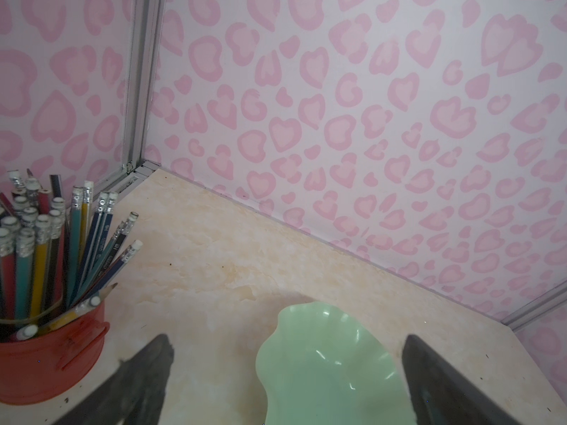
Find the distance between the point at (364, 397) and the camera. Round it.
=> ~14 inches
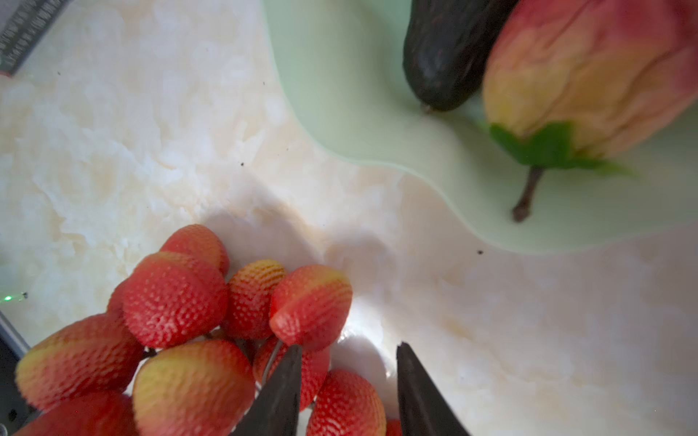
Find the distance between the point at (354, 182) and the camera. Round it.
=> ~5 inches
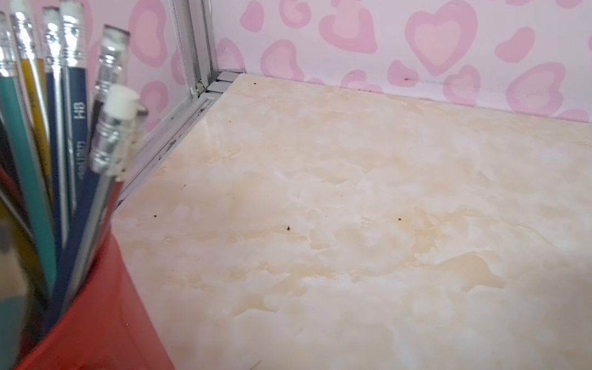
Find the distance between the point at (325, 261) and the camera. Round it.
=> ~10 inches
